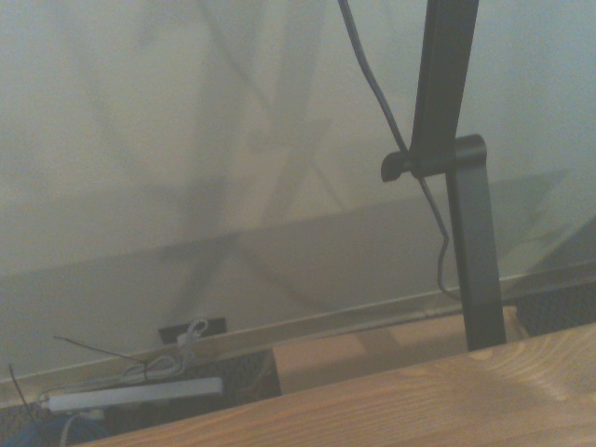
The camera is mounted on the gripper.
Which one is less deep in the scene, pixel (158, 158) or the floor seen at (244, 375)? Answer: Pixel (158, 158)
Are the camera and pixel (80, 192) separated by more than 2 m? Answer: No
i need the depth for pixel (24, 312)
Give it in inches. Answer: 33.3 in
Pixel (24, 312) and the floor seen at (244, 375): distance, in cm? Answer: 38.4 cm
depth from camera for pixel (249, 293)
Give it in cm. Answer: 92.8 cm
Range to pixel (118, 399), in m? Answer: 0.936 m
